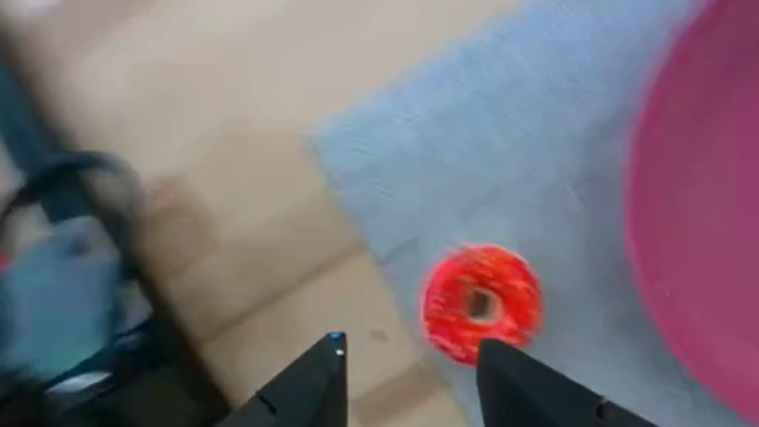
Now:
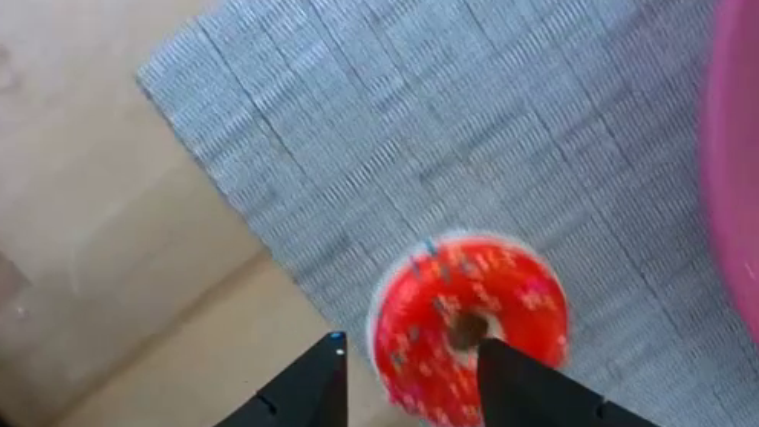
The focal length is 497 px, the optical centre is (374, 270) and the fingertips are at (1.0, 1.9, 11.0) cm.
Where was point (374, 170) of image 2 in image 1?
[435, 203]
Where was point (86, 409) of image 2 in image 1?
[240, 326]
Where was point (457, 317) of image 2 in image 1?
[473, 291]
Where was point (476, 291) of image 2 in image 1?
[486, 277]
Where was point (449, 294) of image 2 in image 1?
[469, 276]
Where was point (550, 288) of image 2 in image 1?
[532, 281]
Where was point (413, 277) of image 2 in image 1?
[450, 264]
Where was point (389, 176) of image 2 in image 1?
[443, 207]
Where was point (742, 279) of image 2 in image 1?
[657, 295]
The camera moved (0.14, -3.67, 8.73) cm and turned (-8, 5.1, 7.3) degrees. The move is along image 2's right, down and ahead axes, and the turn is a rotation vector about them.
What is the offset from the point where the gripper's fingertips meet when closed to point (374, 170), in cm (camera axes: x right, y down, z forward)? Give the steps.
Same point in image 1: (435, 203)
Lens distortion: small
Without the rotation = (435, 203) rotated by (8, -5.1, -7.3) degrees = (378, 127)
Parallax in y = 127 − 170 = -43 px
Pixels from centre = 127 − 270 = -143 px
Depth = (focal length × move down − pixels from centre × move ahead) / parallax = (497 × (-3.67) − (-143) × 8.73) / (-43) = (-1823.99 − (-1248.39)) / (-43) = -575.6 / (-43) = 13.4 cm
Right of the camera = (x − centre x) × depth / focal length = (374 − 374) × 13.4 / 497 = 0.0 cm
Down from the camera = (y − centre y) × depth / focal length = (170 − 270) × 13.4 / 497 = -2.7 cm
From the fingertips = (right, down, depth) − fingertips = (0.0, -2.7, 13.4) − (1.0, 1.9, 11.0) = (-1.0, -4.6, 2.4) cm
Between the fingers? no
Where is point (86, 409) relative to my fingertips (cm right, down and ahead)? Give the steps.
Same point in image 1: (240, 326)
Lens distortion: small
Without the rotation = (240, 326) rotated by (8, -5.1, -7.3) degrees = (197, 277)
Parallax in y = 277 − 409 = -132 px
Pixels from centre = 277 − 270 = 7 px
Depth = (focal length × move down − pixels from centre × move ahead) / parallax = (497 × (-3.67) − 7 × 8.73) / (-132) = (-1823.99 − 61.11) / (-132) = -1885.1 / (-132) = 14.3 cm
Right of the camera = (x − centre x) × depth / focal length = (86 − 374) × 14.3 / 497 = -8.3 cm
Down from the camera = (y − centre y) × depth / focal length = (409 − 270) × 14.3 / 497 = 4.0 cm
From the fingertips = (right, down, depth) − fingertips = (-8.3, 4.0, 14.3) − (1.0, 1.9, 11.0) = (-9.3, 2.1, 3.3) cm
Between the fingers? no
